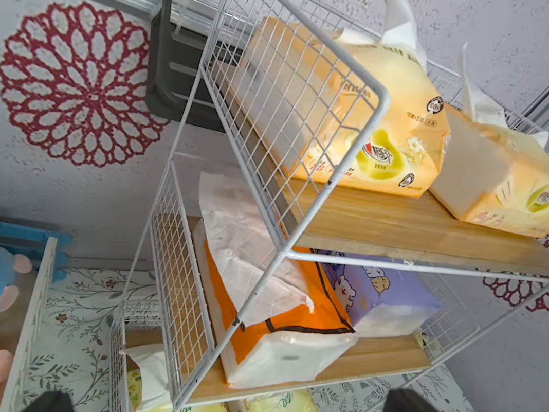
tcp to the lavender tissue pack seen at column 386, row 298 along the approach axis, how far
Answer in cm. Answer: About 20.3 centimetres along the axis.
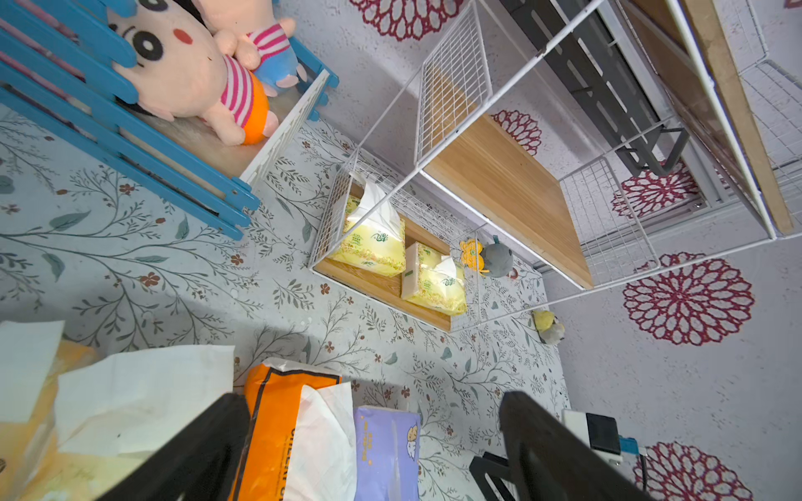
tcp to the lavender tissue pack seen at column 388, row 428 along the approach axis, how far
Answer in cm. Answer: About 14.1 centimetres along the axis.
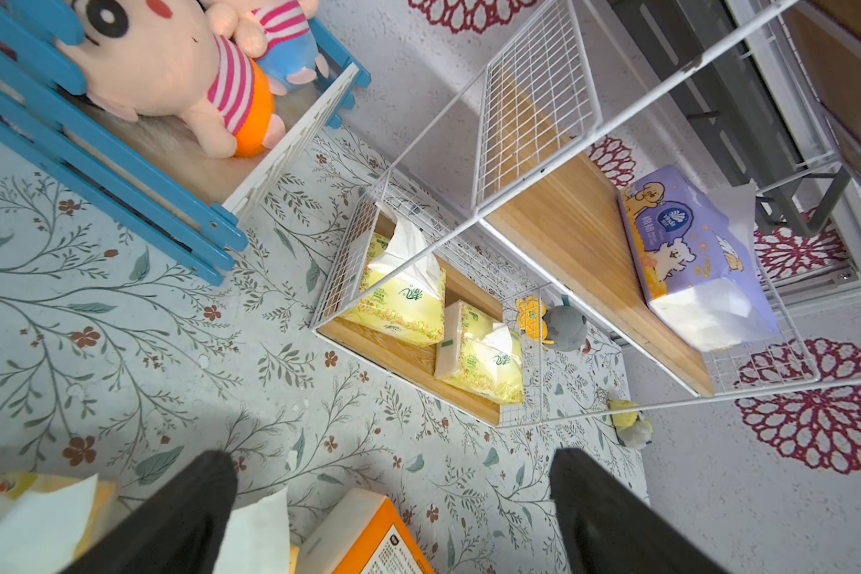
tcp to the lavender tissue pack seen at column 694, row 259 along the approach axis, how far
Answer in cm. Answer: About 19.2 centimetres along the axis.
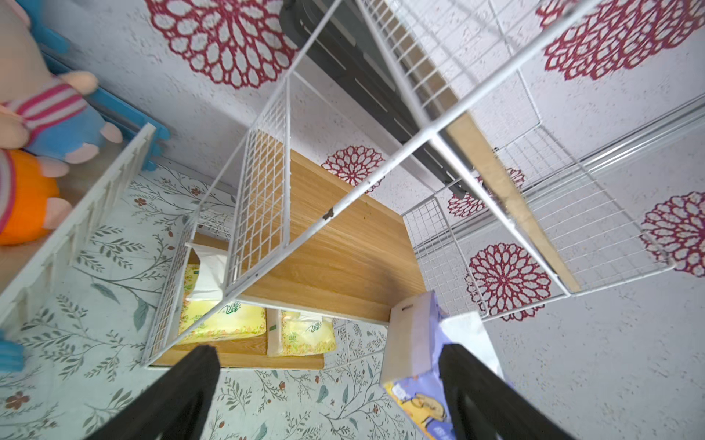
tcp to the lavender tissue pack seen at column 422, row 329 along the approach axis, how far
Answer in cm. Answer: About 9.3 centimetres along the axis.
